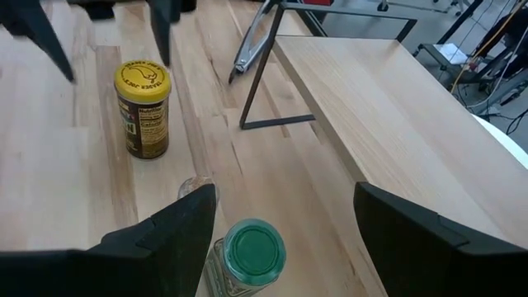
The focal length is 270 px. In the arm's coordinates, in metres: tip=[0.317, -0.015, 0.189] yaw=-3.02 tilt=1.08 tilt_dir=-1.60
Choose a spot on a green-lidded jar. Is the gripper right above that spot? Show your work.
Green-lidded jar: pixel (251, 247)
Where the gripper would land: (242, 263)
Gap right in the picture ≈ 0.005 m
Gap up in the picture ≈ 0.011 m
Picture right, in the arm's axes = (cos(yaw), sin(yaw)) = (cos(-3.02), sin(-3.02)) = (-0.993, -0.121)
Picture up, in the arm's axes = (-sin(yaw), cos(yaw)) = (0.121, -0.993)
Move = gap right × picture right + gap up × picture up = 0.005 × (-0.993, -0.121) + 0.011 × (0.121, -0.993) = (-0.004, -0.012) m
New position = tip + move = (0.317, -0.015) + (-0.004, -0.012) = (0.313, -0.027) m
Length of the move = √((-0.004)² + (-0.012)²) = 0.013 m
Lined up (within 0.02 m)? 0.013 < 0.02, so yes
